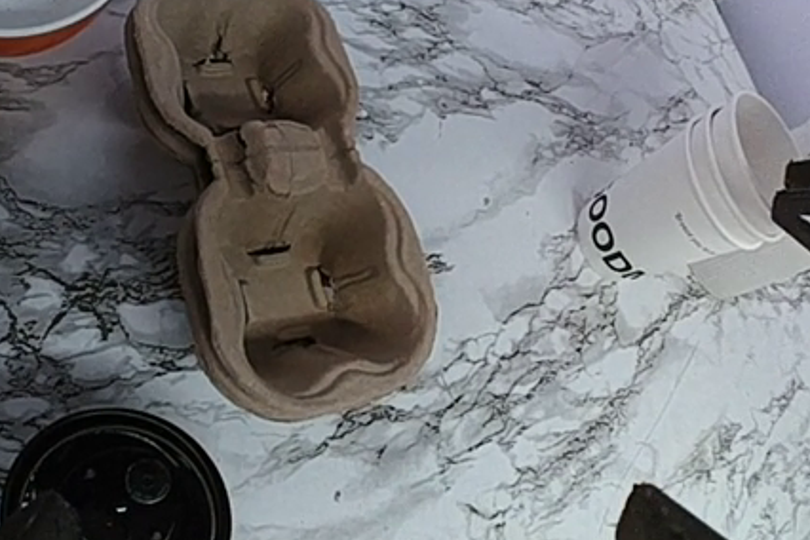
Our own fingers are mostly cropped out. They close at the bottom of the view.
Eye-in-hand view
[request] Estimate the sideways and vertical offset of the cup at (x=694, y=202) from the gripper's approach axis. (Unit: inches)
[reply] right by 7.9 in, down by 2.0 in
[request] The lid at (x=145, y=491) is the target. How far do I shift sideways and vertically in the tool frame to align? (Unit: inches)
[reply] left by 3.1 in, down by 4.5 in
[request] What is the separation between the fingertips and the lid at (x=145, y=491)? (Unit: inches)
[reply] 6.8 in
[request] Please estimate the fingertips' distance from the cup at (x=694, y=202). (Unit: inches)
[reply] 12.4 in
